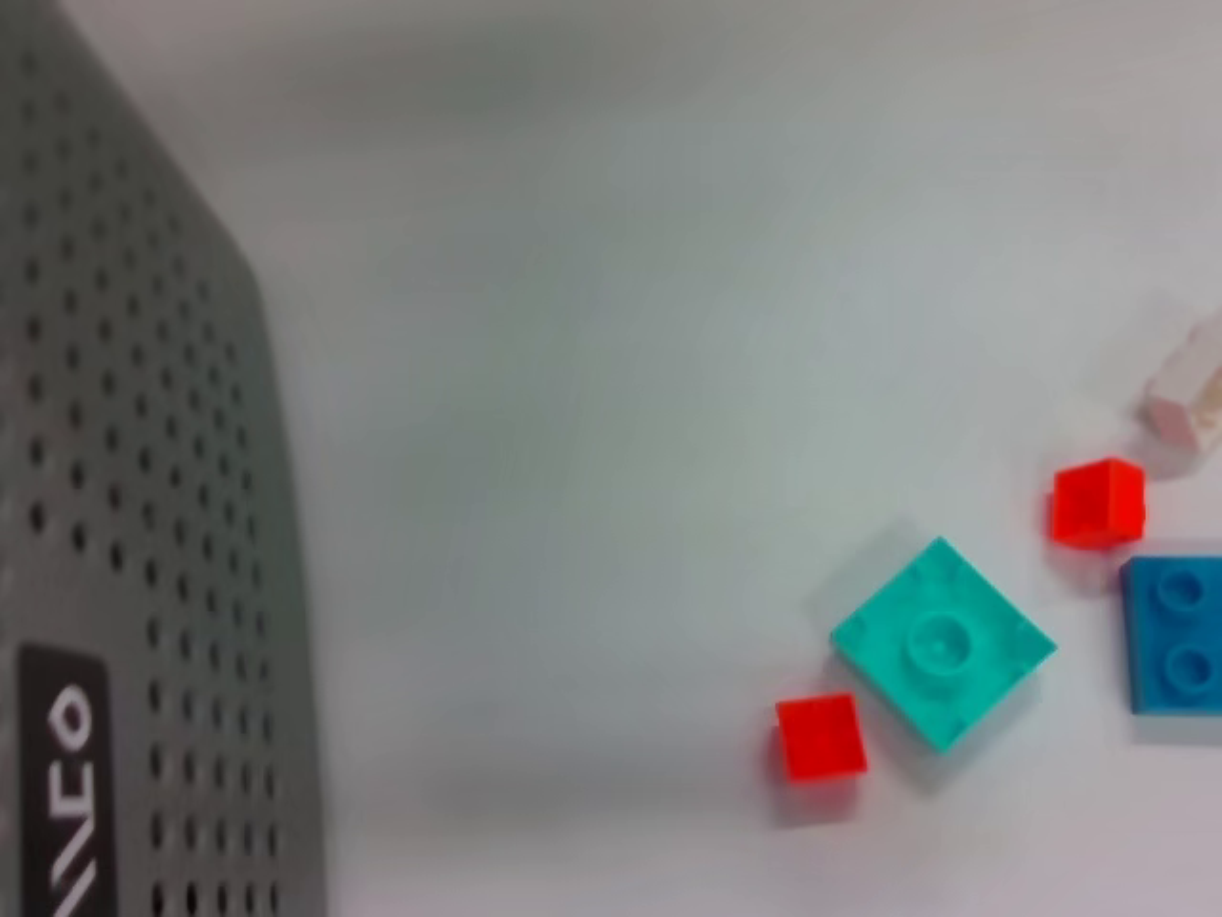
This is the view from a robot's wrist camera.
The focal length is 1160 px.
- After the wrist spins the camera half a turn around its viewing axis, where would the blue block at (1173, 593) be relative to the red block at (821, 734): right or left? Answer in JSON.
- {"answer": "left"}
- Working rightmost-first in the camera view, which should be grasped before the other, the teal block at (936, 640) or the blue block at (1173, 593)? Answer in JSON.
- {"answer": "the blue block"}
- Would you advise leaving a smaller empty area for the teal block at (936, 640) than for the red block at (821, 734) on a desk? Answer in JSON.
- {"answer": "no"}
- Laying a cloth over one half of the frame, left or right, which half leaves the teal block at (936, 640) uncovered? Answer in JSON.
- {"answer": "left"}
